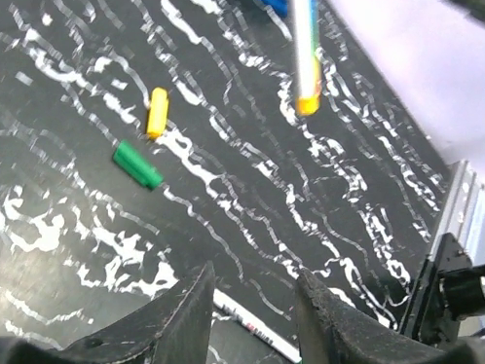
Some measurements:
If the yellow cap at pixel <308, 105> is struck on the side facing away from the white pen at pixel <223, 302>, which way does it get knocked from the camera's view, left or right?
Left.
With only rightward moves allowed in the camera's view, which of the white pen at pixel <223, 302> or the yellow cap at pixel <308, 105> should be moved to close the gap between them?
The white pen.
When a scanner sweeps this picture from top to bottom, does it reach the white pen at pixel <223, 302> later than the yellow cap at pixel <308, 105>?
Yes.
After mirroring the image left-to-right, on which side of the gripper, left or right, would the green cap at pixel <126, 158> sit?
Right.
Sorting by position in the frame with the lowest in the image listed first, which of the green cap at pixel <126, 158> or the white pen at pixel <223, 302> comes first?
The white pen.
